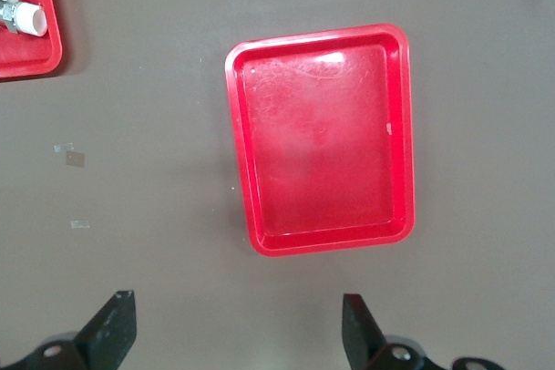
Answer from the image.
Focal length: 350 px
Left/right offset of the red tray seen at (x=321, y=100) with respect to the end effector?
The sideways correction needed to align the end effector with the red tray seen at (x=321, y=100) is 0.100 m right.
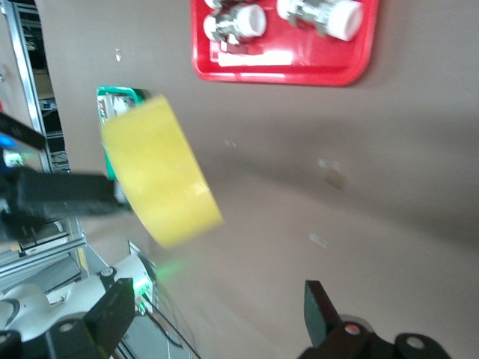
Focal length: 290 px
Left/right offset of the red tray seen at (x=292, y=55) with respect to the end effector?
The sideways correction needed to align the end effector with the red tray seen at (x=292, y=55) is 0.088 m right.
